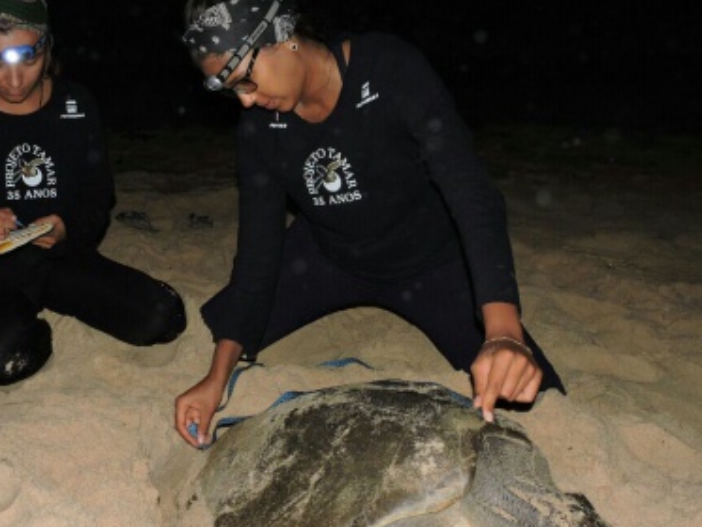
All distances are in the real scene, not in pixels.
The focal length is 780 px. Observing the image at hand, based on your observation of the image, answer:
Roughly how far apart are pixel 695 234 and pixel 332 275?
2291 millimetres

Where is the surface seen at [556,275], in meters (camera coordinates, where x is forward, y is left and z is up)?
(3.22, -0.81, -0.05)

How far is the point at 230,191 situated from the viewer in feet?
14.2

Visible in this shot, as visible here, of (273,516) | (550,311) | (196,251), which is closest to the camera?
(273,516)

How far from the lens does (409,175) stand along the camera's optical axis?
2145mm

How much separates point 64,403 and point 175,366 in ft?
1.40

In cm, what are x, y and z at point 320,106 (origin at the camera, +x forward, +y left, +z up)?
(195, 8, 39)

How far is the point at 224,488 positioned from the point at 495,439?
1.96 feet

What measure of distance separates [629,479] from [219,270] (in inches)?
72.7

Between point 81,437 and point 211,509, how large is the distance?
0.39m

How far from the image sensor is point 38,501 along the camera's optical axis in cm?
153

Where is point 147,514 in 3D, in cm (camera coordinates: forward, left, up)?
(163, 44, -55)

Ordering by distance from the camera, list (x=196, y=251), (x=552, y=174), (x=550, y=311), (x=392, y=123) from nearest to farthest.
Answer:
(x=392, y=123) < (x=550, y=311) < (x=196, y=251) < (x=552, y=174)

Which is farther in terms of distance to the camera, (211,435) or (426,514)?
(211,435)

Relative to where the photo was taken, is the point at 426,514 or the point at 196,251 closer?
the point at 426,514

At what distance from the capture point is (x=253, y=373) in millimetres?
2236

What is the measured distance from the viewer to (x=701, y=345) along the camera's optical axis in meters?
2.61

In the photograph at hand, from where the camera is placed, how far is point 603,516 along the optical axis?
68.2 inches

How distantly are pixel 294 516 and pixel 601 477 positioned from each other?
0.74 m

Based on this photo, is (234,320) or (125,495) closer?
(125,495)

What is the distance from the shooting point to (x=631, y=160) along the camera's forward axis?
227 inches

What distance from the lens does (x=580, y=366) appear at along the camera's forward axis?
2.50 m

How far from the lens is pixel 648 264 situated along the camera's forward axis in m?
3.42
